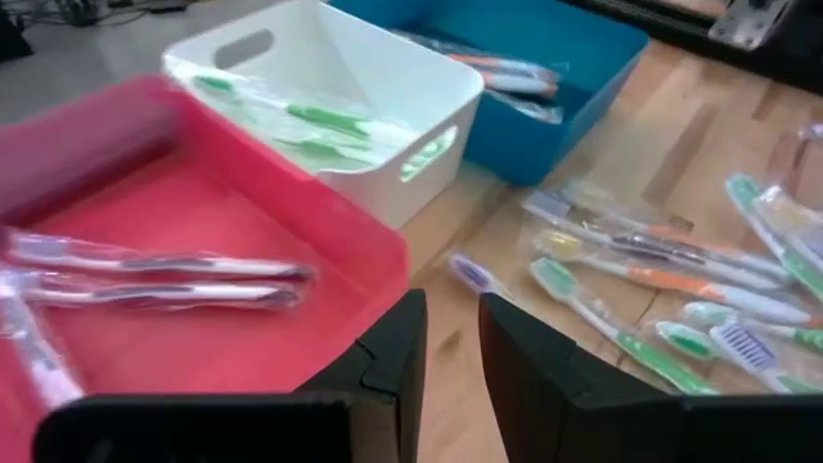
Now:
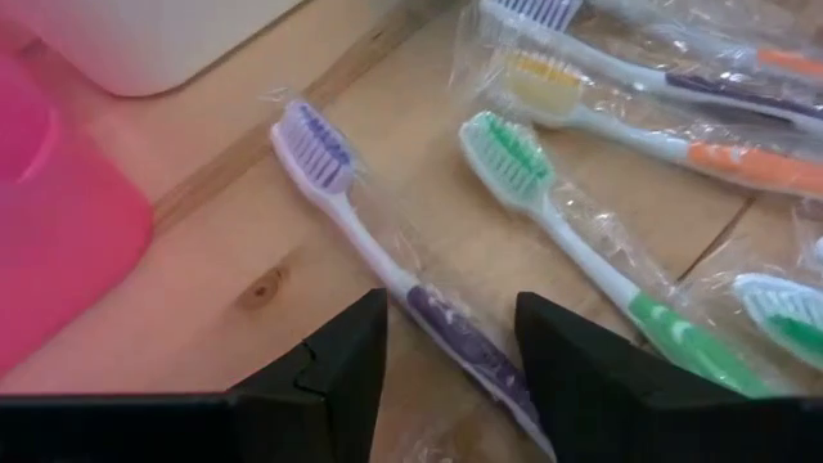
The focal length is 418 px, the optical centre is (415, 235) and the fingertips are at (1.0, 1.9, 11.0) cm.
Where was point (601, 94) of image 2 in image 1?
[587, 247]
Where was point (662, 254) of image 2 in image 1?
[625, 316]
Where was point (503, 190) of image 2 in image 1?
[555, 291]
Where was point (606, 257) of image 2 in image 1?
[603, 319]
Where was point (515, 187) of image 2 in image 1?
[561, 289]
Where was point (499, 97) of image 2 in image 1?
[544, 250]
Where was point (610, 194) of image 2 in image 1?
[599, 291]
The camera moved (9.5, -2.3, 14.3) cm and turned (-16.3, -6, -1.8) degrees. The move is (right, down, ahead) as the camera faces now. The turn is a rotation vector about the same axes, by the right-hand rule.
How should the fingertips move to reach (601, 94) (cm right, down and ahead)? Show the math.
Match in image 1: (587, 247)
Lens distortion: small
With the camera's turn undone = (587, 247) rotated by (16.3, 6, 1.8) degrees = (649, 130)
Parallax in x = 649 - 601 = 48 px
Pixels from centre = 649 - 415 = 234 px
Depth = (focal length * move right - pixels from centre * move ahead) / parallax = (418 * 9.5 - 234 * 14.3) / 48 = (3971 - 3346.2) / 48 = 624.8 / 48 = 13.0 cm
Right of the camera = (x - centre x) * depth / focal length = (601 - 415) * 13.0 / 418 = 5.8 cm
Down from the camera = (y - centre y) * depth / focal length = (94 - 235) * 13.0 / 418 = -4.4 cm
From the fingertips = (right, down, depth) - fingertips = (5.8, -4.4, 13.0) - (1.0, 1.9, 11.0) = (4.8, -6.3, 2.0) cm
Between the fingers? no
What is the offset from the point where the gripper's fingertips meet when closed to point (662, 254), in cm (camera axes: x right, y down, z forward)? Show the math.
Match in image 1: (625, 316)
Lens distortion: small
With the camera's turn undone = (625, 316) rotated by (16.3, 6, 1.8) degrees = (678, 205)
Parallax in y = 205 - 254 = -49 px
Pixels from centre = 205 - 235 = -30 px
Depth = (focal length * move down - pixels from centre * move ahead) / parallax = (418 * (-2.3) - (-30) * 14.3) / (-49) = (-961.4 - (-429)) / (-49) = -532.4 / (-49) = 10.9 cm
Right of the camera = (x - centre x) * depth / focal length = (662 - 415) * 10.9 / 418 = 6.4 cm
Down from the camera = (y - centre y) * depth / focal length = (254 - 235) * 10.9 / 418 = 0.5 cm
From the fingertips = (right, down, depth) - fingertips = (6.4, 0.5, 10.9) - (1.0, 1.9, 11.0) = (5.4, -1.4, -0.1) cm
Between the fingers? no
